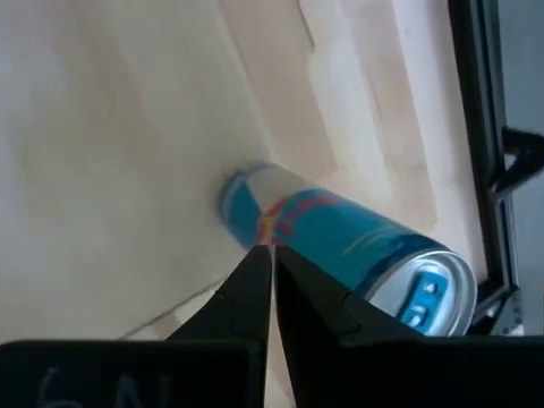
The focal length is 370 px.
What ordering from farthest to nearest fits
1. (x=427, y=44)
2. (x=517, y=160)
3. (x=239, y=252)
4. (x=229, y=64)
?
1. (x=517, y=160)
2. (x=427, y=44)
3. (x=239, y=252)
4. (x=229, y=64)

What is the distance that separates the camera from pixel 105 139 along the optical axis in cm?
18.9

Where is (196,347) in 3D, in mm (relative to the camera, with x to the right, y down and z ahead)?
(-7, 14, 35)

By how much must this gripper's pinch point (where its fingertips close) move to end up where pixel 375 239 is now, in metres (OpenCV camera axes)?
(0.034, -0.005, 0.022)

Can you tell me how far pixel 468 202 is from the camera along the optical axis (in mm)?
394

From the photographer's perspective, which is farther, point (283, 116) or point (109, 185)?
point (283, 116)

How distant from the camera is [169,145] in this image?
20.4cm

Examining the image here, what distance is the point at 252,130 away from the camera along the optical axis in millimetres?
223

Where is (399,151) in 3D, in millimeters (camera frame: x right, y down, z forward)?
(112, -47, 335)

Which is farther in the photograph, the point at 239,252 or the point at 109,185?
the point at 239,252

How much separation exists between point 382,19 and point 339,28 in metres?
0.040

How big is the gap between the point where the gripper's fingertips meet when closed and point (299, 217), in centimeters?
4.9

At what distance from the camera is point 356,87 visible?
0.296m

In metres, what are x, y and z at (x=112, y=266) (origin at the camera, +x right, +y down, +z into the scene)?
(-0.094, 0.037, 0.211)

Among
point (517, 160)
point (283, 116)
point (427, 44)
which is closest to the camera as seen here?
point (283, 116)

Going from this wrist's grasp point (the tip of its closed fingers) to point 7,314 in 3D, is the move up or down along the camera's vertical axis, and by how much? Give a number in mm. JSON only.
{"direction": "down", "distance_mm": 44}

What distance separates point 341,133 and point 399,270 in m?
0.200

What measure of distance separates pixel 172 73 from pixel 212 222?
0.091 metres

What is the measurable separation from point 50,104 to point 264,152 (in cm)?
12.1

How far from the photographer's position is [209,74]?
20.2 centimetres

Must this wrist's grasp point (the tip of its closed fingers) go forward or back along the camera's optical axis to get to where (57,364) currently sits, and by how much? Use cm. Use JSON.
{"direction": "back", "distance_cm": 7.6}

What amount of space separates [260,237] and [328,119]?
0.503 feet

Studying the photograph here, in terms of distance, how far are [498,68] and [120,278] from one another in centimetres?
36.1

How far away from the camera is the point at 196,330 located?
0.060 meters

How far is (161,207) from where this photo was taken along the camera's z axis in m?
0.213

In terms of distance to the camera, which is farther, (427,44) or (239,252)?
(427,44)

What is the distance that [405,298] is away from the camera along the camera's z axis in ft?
0.417
